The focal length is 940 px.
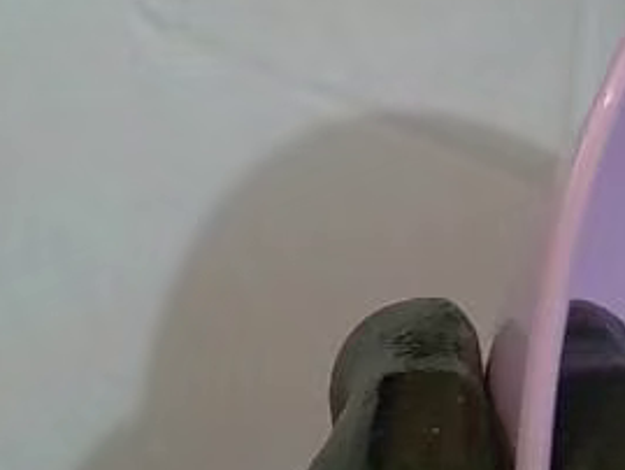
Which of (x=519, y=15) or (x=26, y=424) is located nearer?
(x=26, y=424)

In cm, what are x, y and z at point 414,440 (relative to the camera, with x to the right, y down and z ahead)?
(0.7, 1.4, 6.5)

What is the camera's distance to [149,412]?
0.123m

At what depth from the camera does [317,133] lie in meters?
0.168

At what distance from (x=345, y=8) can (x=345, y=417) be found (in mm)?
134

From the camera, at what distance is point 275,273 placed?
0.477 feet

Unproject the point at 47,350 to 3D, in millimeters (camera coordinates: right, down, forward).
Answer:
(-34, 15, 125)

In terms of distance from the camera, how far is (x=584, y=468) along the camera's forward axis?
0.203ft

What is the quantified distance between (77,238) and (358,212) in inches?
1.88

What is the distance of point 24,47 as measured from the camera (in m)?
0.153

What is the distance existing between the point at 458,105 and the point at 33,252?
0.093 metres

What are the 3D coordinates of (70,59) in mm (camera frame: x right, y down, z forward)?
(-37, -27, 155)

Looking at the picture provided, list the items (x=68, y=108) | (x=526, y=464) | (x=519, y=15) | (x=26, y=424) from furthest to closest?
(x=519, y=15) > (x=68, y=108) > (x=26, y=424) > (x=526, y=464)

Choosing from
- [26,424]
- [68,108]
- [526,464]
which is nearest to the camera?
[526,464]

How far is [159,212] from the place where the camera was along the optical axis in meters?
0.144

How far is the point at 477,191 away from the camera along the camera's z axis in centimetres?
17.6

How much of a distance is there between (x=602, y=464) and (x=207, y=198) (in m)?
0.097

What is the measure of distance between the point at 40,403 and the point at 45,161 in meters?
0.039

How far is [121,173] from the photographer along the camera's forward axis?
14.5cm

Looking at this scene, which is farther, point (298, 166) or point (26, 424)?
point (298, 166)

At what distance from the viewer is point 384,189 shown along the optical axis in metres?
0.167
